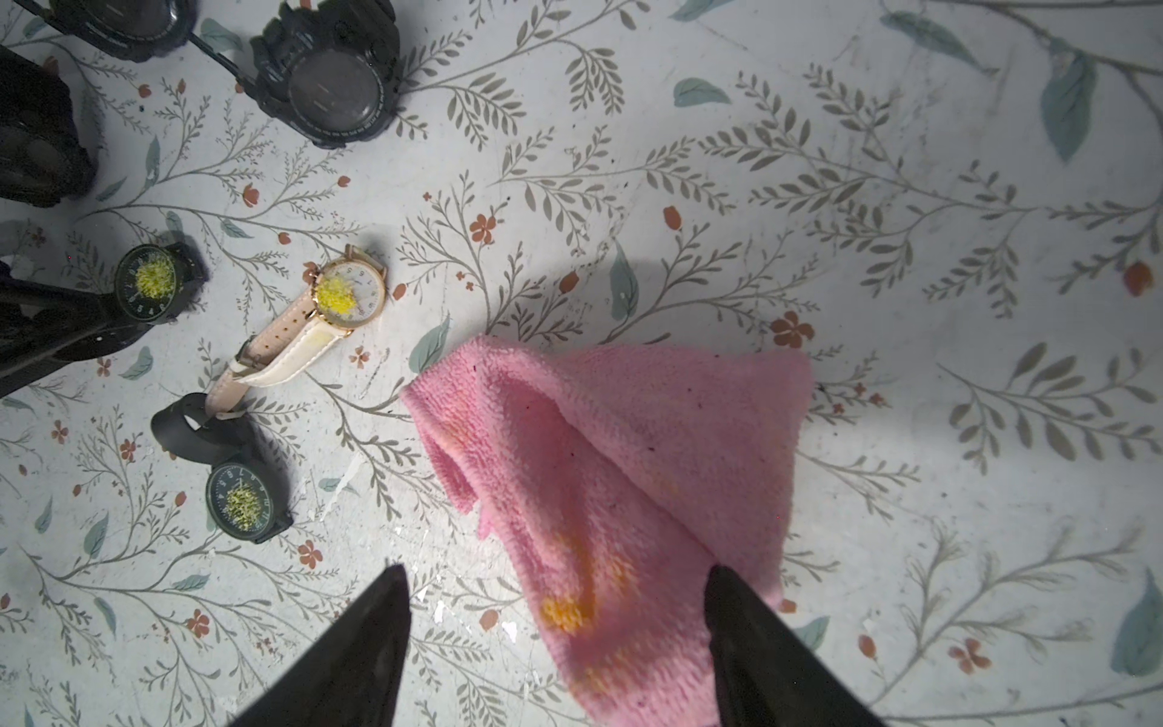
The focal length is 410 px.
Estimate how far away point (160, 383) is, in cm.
23.6
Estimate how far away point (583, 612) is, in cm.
11.1
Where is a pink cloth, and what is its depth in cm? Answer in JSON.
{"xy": [535, 430], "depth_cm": 13.0}
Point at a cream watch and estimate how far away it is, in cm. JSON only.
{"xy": [345, 298], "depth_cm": 18.7}
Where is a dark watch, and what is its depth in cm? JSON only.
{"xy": [244, 486], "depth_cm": 20.8}
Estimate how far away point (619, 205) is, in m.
0.177
